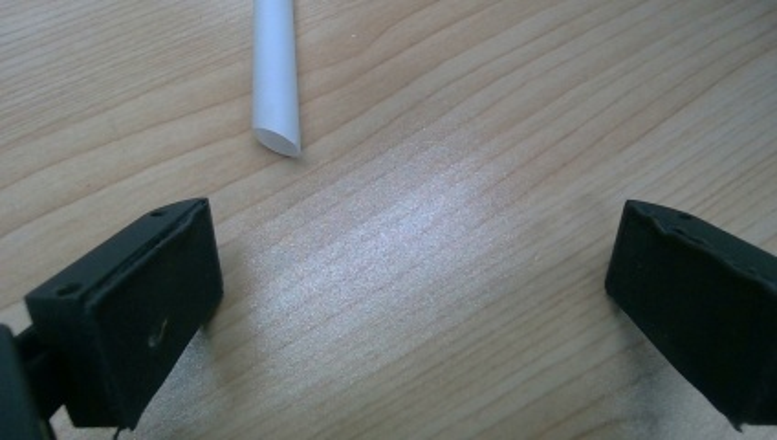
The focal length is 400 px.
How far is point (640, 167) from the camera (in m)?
0.110
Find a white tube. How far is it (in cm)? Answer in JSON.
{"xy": [275, 99], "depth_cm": 10.5}
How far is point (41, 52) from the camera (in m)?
0.123
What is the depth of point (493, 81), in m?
0.121
